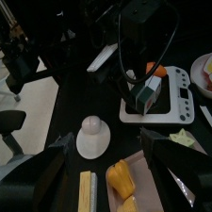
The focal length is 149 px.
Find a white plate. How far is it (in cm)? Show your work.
Pixel: (97, 142)
Opposite edges: (77, 147), (109, 135)
Apparent span = sqrt((109 - 77)^2 + (147 - 135)^2) = 34 px
Actual span: about 9.4 cm
Depth = focal length * actual span / apparent span = 149 * 9.4 / 34 = 41.2 cm
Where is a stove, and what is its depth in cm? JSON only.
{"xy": [178, 95], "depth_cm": 40.4}
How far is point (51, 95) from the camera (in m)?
1.60
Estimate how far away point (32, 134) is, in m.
1.39
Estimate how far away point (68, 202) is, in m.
0.36
